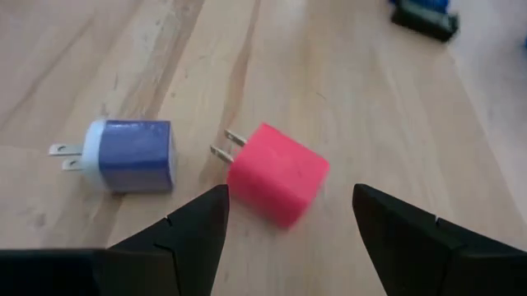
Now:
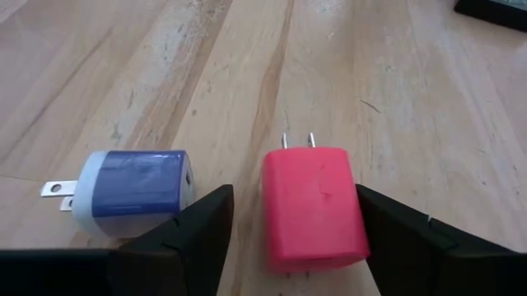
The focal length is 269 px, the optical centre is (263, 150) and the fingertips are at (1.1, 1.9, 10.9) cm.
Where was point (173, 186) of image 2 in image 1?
[163, 147]
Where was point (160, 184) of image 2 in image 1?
[152, 146]
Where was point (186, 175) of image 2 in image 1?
[172, 141]
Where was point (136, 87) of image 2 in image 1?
[120, 71]
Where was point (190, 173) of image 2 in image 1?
[174, 142]
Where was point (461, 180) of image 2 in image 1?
[386, 152]
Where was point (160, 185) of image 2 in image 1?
[153, 147]
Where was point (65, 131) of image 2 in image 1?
[58, 106]
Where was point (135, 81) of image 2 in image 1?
[119, 66]
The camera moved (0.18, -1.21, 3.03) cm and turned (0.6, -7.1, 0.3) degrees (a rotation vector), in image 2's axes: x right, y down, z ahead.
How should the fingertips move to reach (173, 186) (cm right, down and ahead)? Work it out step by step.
Match in image 1: (163, 147)
Lens distortion: small
Corrected for the turn = (163, 147) rotated by (-0.6, 7.1, -0.3) degrees = (199, 150)
Shift in y = 150 - 186 = -36 px
Pixels from centre = 150 - 150 = 0 px
Depth = (focal length * move down - pixels from centre * move ahead) / shift = (269 * (-1.21) - 0 * 3.03) / (-36) = (-325.49 - 0) / (-36) = -325.49 / (-36) = 9.0 cm
Right of the camera = (x - centre x) * depth / focal length = (173 - 263) * 9.0 / 269 = -3.0 cm
Down from the camera = (y - centre y) * depth / focal length = (186 - 150) * 9.0 / 269 = 1.2 cm
Offset = (right, down, depth) - fingertips = (-3.0, 1.2, 9.0) - (1.1, 1.9, 10.9) = (-4.1, -0.7, -1.9) cm
Between the fingers? maybe
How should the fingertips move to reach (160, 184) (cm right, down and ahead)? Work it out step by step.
Match in image 1: (152, 146)
Lens distortion: small
Corrected for the turn = (152, 146) rotated by (-0.6, 7.1, -0.3) degrees = (189, 149)
Shift in y = 149 - 184 = -35 px
Pixels from centre = 149 - 150 = -1 px
Depth = (focal length * move down - pixels from centre * move ahead) / shift = (269 * (-1.21) - (-1) * 3.03) / (-35) = (-325.49 - (-3.03)) / (-35) = -322.46 / (-35) = 9.2 cm
Right of the camera = (x - centre x) * depth / focal length = (160 - 263) * 9.2 / 269 = -3.5 cm
Down from the camera = (y - centre y) * depth / focal length = (184 - 150) * 9.2 / 269 = 1.2 cm
Offset = (right, down, depth) - fingertips = (-3.5, 1.2, 9.2) - (1.1, 1.9, 10.9) = (-4.6, -0.7, -1.7) cm
Between the fingers? maybe
